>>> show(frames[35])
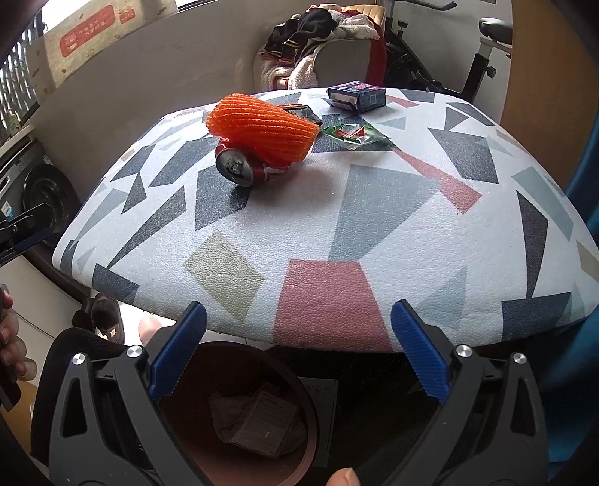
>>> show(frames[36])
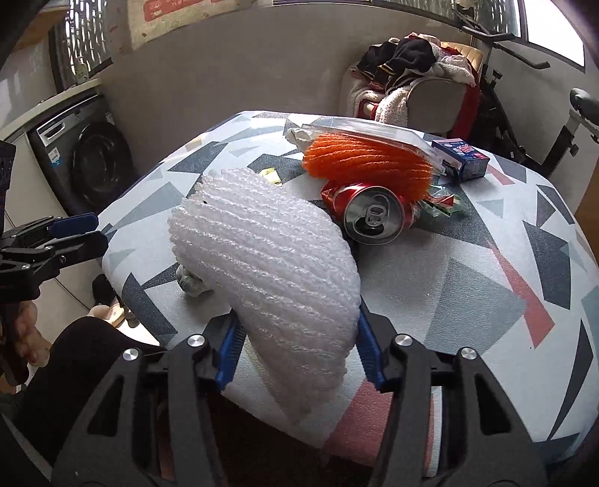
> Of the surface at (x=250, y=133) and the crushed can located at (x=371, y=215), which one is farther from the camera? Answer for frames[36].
the surface at (x=250, y=133)
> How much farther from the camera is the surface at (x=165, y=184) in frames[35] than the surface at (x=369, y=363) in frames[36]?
226 mm
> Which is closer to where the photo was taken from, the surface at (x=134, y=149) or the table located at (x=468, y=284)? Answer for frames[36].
the table located at (x=468, y=284)
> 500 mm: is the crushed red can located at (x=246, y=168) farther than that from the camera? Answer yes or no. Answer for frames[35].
no
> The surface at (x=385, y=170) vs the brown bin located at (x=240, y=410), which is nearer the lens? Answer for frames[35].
the surface at (x=385, y=170)
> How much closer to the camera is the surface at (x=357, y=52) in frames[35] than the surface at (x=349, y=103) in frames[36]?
264 mm
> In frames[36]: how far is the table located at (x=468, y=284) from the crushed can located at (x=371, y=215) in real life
121 mm
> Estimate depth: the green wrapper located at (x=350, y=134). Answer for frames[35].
257 mm
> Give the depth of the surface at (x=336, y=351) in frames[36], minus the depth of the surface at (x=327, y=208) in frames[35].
-122 mm
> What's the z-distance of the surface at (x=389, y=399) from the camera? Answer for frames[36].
124 mm
